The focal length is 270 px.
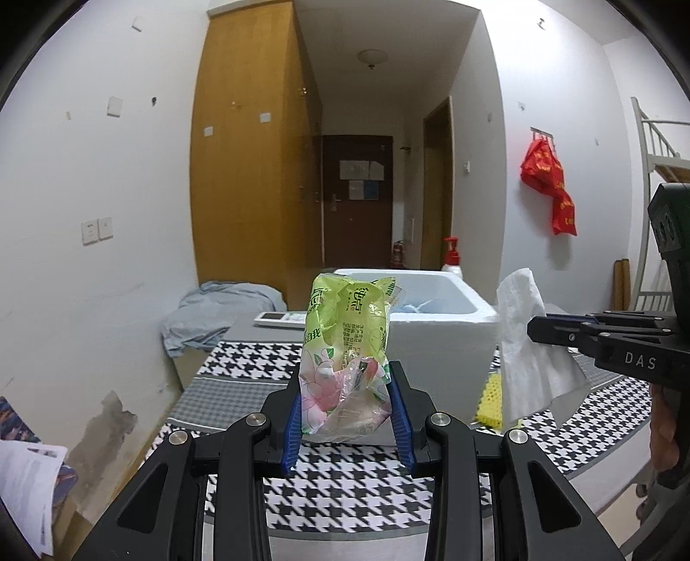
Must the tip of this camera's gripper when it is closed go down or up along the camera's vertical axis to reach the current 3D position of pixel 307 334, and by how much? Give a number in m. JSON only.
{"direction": "up", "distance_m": 0.021}

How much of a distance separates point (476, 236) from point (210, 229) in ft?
5.794

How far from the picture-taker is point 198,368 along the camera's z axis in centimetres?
112.6

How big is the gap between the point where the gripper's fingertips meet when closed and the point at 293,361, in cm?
33.6

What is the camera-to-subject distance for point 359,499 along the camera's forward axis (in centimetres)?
20.8

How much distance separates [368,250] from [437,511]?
4.105 metres

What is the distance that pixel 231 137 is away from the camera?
1216 millimetres

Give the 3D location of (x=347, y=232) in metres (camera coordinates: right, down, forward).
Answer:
(0.005, -1.029, 3.962)

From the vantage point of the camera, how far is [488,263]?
1.549 m

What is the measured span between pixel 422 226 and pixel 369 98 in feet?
7.047

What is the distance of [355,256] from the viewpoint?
13.426 ft

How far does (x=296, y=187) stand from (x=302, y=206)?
0.281 metres

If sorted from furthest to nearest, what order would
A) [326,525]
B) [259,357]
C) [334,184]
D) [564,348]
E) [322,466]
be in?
[334,184] > [259,357] > [322,466] > [326,525] > [564,348]

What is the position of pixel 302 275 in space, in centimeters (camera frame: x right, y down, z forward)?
(-37.0, -20.6, 218.0)

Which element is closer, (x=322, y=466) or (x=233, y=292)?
(x=322, y=466)

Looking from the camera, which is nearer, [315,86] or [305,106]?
[305,106]

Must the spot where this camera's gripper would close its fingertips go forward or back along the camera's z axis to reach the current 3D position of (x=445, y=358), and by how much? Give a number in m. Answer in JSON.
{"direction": "forward", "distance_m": 0.095}

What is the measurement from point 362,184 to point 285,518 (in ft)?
13.218

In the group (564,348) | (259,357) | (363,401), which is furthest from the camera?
(259,357)

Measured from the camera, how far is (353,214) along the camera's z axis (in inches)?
152.12

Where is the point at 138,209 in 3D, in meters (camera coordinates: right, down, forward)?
(-0.953, -0.416, 0.883)

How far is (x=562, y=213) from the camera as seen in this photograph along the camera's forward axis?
3.864ft

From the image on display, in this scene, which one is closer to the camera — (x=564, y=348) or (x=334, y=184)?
(x=564, y=348)

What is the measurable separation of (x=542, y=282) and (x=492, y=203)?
2.057 ft

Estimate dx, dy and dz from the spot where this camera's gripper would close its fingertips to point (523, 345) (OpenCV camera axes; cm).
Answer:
(13.7, 0.1, 4.1)

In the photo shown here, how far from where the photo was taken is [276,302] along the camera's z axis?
1.463m

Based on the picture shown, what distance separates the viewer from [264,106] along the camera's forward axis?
1.157 m
